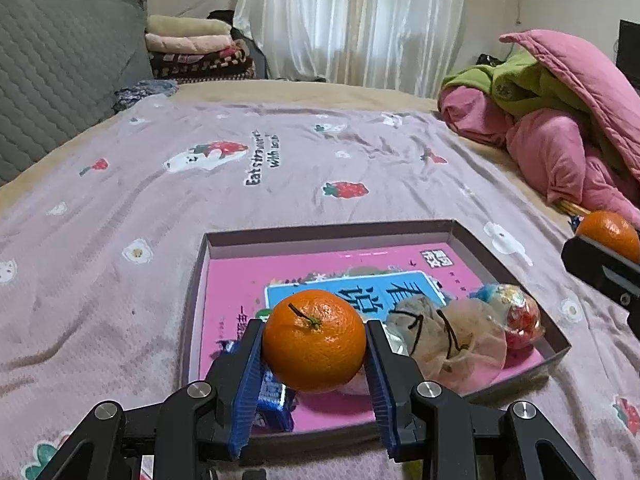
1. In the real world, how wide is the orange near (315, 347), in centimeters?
3.5cm
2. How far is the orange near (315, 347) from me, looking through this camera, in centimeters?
9.8cm
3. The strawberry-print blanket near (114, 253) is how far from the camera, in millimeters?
306mm
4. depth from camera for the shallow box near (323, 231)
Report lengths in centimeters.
35.7cm
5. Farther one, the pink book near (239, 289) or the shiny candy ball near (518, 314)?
the pink book
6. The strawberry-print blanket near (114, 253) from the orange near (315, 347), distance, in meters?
0.308m
